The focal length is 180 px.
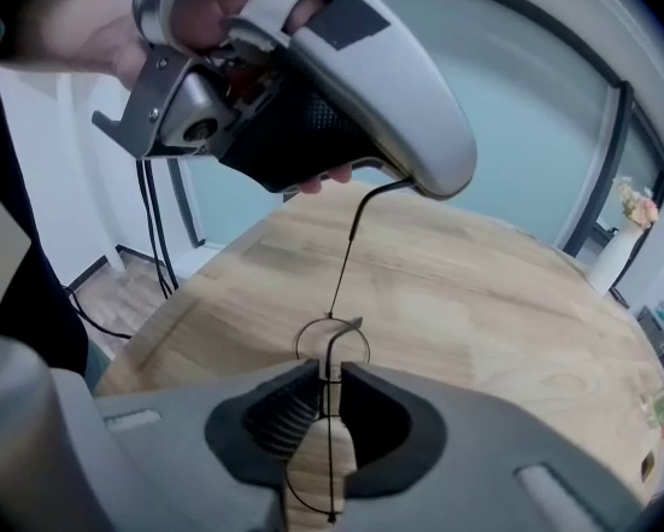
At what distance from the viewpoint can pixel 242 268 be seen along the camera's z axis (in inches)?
7.78

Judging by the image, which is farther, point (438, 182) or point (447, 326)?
point (447, 326)

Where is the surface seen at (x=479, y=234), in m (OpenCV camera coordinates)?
(0.346, -0.077, 0.363)

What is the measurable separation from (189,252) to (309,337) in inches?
66.10

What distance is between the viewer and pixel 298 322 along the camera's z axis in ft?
0.492

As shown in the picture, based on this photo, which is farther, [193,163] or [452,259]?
[193,163]

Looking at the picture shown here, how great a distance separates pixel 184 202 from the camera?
1.152 metres

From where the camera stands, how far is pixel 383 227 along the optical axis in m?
0.315

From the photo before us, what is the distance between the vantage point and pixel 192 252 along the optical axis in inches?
51.57

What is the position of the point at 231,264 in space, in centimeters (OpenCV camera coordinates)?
(-11.9, -0.2, 20.0)

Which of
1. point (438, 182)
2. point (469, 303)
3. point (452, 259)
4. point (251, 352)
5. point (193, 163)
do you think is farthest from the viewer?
point (193, 163)

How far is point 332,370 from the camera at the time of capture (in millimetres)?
119

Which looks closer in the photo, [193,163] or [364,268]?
[364,268]

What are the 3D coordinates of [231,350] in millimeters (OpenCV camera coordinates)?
(-78, 65, 122)

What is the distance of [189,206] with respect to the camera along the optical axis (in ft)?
3.949

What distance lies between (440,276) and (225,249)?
289 millimetres

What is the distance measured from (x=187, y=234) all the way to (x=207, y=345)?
5.244ft

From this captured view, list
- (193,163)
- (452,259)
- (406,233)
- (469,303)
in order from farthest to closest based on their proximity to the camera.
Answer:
(193,163) → (406,233) → (452,259) → (469,303)

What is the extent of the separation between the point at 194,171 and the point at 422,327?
5.155 feet

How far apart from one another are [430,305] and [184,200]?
5.499ft

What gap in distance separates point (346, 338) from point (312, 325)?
0.100 feet

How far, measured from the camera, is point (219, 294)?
6.44 inches

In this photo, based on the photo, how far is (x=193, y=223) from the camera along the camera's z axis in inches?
49.70
